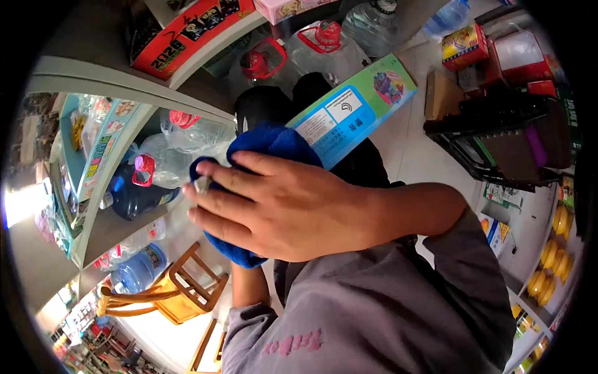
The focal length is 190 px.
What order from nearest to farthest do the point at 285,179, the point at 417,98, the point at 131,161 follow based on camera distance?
the point at 285,179 → the point at 131,161 → the point at 417,98

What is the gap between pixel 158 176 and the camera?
54.7 cm

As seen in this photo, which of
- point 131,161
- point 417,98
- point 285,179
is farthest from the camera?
point 417,98

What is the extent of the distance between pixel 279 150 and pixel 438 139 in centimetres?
104.9

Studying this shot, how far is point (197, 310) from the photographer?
75.5cm

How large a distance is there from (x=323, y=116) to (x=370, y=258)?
0.251 m

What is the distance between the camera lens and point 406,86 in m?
0.205

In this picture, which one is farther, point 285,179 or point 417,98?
point 417,98

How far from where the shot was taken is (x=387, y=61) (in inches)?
7.72

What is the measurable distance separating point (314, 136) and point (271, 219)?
10.2 centimetres

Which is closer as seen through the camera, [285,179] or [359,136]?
[285,179]

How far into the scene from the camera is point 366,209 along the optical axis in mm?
164

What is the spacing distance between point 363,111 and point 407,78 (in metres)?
0.104

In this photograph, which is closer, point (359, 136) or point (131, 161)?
point (359, 136)

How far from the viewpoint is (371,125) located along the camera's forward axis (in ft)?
0.677

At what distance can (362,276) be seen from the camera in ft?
0.816

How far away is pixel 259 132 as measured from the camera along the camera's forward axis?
7.01 inches

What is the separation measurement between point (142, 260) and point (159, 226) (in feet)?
0.925

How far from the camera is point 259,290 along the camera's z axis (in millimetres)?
373

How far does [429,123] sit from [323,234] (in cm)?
104.6

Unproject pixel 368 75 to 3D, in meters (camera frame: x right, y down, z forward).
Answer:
(0.088, -0.147, 0.195)

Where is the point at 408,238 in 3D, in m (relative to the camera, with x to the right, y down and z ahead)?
(0.228, 0.093, 0.340)

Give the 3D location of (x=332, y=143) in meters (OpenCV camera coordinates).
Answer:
(0.038, -0.054, 0.203)
